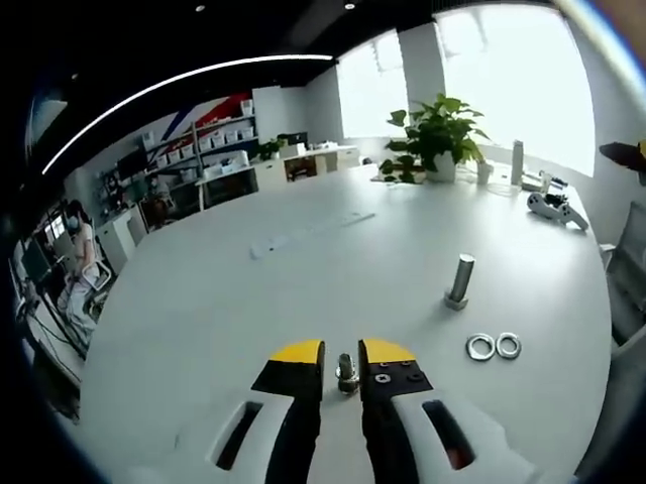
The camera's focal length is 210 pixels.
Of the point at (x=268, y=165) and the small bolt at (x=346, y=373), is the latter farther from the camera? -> no
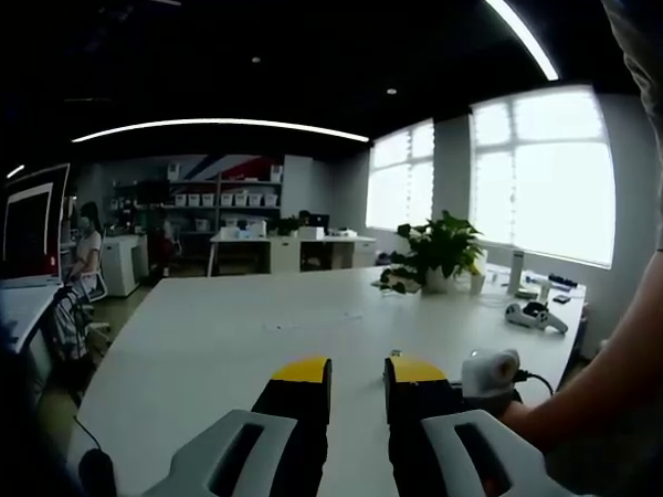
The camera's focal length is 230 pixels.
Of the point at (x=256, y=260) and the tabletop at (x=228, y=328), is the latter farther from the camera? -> no
